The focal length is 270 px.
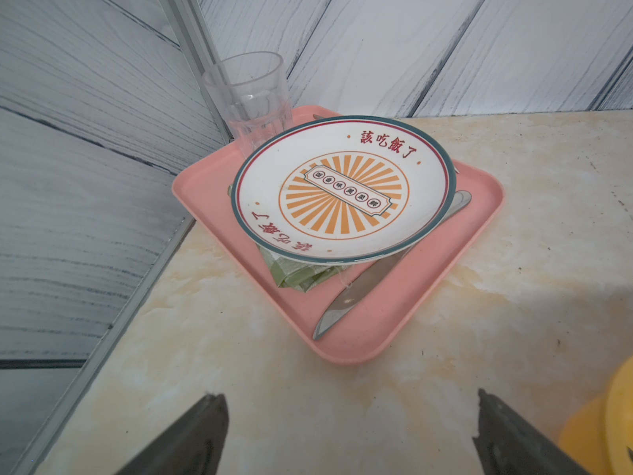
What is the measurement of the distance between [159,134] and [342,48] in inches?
9.72

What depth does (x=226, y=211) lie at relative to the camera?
28.9 centimetres

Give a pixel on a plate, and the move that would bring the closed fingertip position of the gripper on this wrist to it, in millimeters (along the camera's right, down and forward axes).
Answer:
(342, 189), offset (17, -95, 155)

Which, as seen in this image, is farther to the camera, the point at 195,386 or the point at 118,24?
the point at 118,24

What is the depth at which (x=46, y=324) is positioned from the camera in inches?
9.41

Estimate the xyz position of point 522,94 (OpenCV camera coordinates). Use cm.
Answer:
(27.0, -17.5, 33.1)

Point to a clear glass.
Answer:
[252, 94]

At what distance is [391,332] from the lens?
0.17 m

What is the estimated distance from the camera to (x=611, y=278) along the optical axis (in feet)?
0.57

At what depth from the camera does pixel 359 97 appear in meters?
0.38

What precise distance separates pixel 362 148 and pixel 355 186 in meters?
0.06

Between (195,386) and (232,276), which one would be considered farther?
(232,276)

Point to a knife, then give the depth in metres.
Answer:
[362, 283], 0.199 metres

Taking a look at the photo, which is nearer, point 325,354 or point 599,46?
point 325,354

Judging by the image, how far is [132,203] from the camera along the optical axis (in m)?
0.31

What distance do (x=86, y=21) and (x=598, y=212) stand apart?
1.587 ft

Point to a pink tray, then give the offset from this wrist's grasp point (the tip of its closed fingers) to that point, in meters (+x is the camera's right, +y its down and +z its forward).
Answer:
[395, 298], offset (0.051, -0.011, 0.098)

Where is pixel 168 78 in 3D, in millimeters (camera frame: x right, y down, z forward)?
(-179, -182, 348)

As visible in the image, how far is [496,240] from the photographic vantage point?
0.21 meters

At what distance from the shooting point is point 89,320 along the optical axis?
26.7 centimetres

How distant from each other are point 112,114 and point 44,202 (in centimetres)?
10.3
